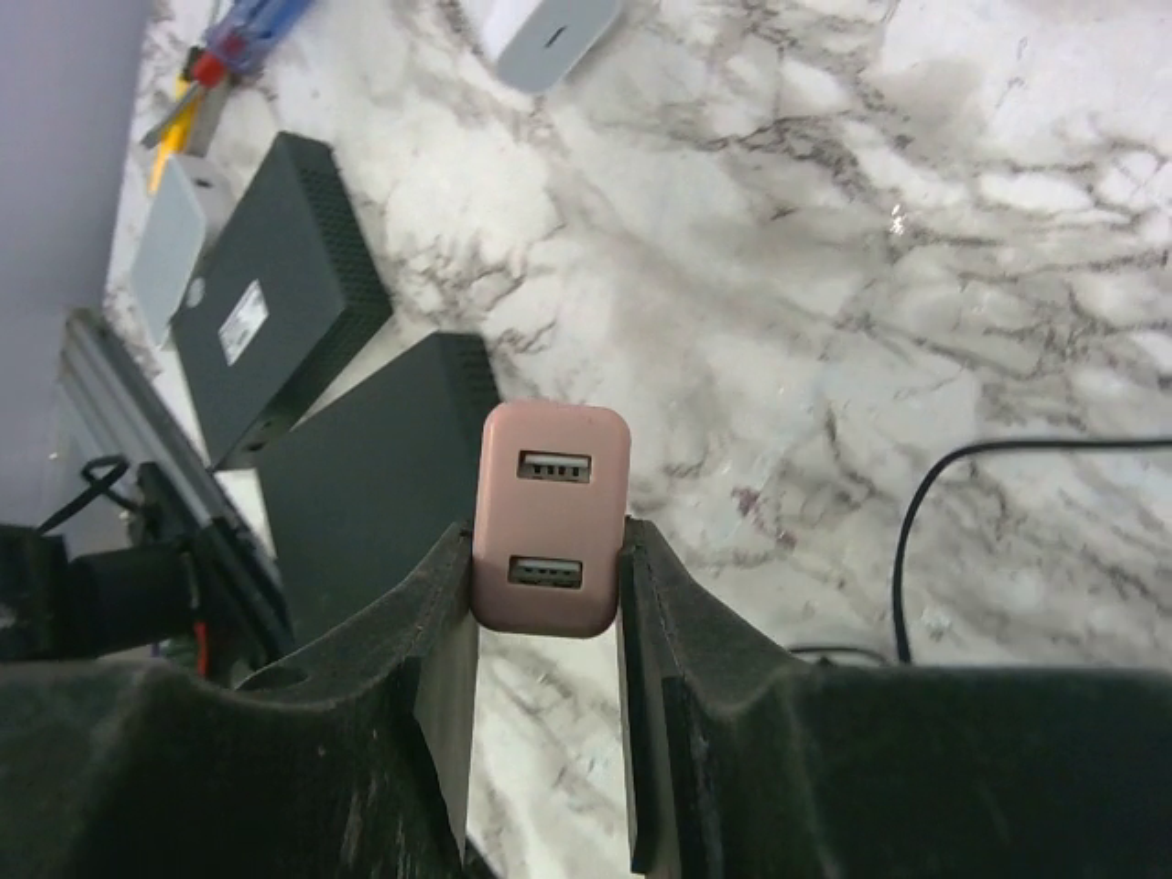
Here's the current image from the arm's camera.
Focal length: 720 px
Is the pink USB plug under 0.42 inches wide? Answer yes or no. No.
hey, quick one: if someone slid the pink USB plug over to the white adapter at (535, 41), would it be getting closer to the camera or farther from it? farther
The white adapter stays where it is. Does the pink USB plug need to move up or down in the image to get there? up
